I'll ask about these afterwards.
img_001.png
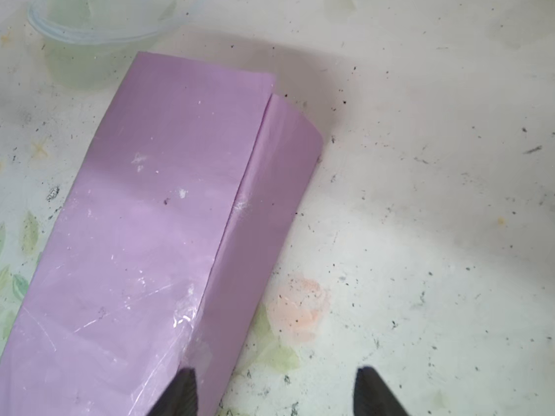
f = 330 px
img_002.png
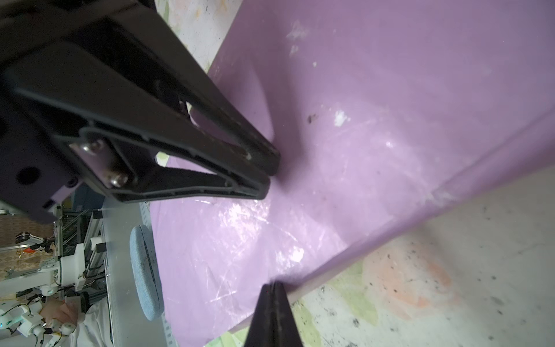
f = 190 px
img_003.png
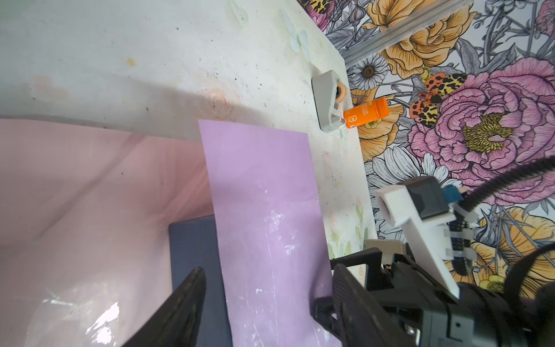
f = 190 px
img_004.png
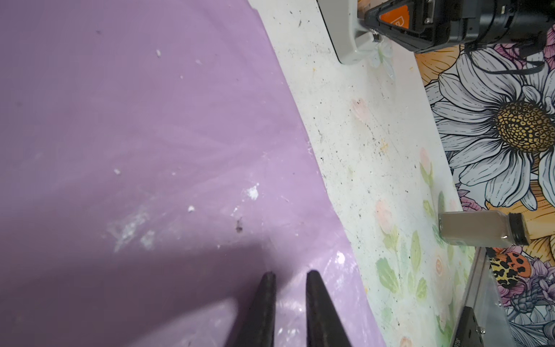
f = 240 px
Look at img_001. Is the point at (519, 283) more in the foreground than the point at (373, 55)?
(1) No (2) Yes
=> (2) Yes
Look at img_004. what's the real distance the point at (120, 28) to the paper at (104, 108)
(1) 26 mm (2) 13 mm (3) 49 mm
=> (1) 26 mm
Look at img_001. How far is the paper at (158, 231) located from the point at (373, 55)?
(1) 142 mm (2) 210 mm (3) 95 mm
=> (2) 210 mm
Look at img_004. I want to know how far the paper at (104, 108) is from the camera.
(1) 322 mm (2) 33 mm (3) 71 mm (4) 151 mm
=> (3) 71 mm
